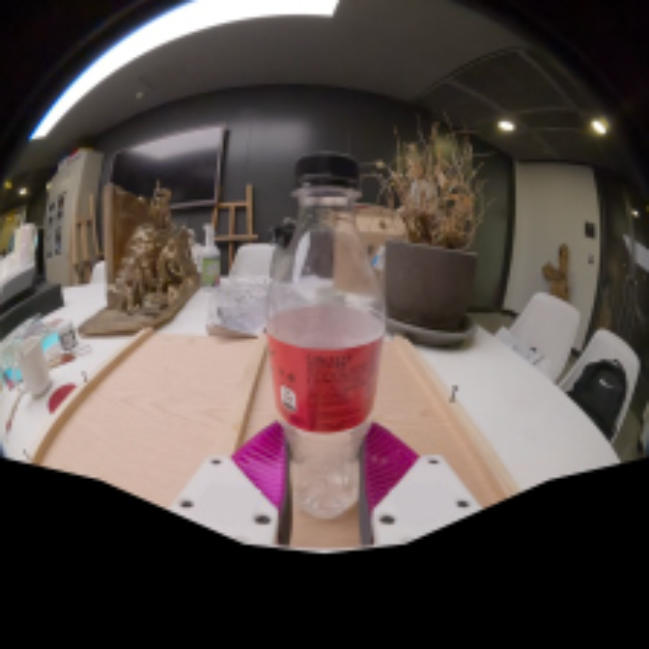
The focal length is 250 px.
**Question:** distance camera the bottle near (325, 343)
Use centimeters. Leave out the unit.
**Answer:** 8.7

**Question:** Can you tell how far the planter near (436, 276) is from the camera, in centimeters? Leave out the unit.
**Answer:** 45.5

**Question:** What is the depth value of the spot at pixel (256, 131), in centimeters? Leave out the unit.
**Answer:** 191.4

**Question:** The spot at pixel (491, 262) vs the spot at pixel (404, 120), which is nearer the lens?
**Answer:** spot at pixel (404, 120)

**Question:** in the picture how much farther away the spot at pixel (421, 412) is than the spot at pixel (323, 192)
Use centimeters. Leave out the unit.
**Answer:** 21.2

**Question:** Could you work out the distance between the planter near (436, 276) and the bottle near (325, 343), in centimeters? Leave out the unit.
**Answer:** 43.7

